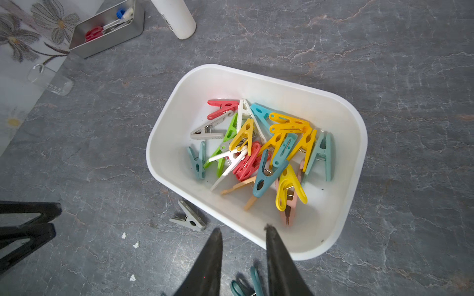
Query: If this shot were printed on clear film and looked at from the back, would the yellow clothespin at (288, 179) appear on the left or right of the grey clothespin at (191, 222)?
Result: left
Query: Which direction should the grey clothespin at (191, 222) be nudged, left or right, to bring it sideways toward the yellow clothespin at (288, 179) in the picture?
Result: right
